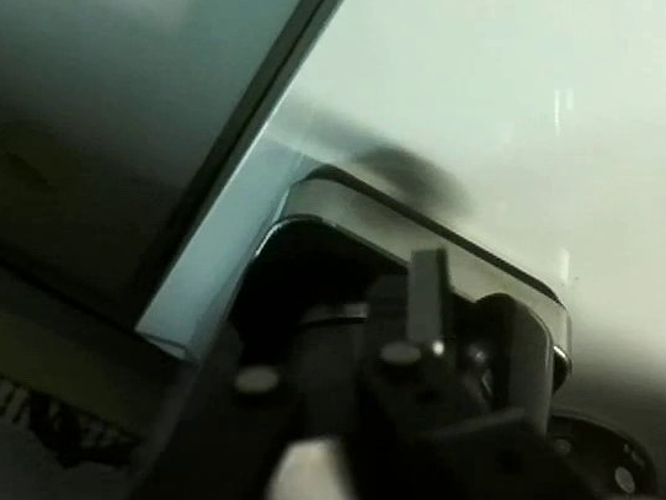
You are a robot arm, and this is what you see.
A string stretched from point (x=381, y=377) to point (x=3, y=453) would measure 79 centimeters.
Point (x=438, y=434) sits 11 centimeters from the camera.
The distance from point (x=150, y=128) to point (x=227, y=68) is 10 centimeters.
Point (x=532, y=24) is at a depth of 48 centimeters.
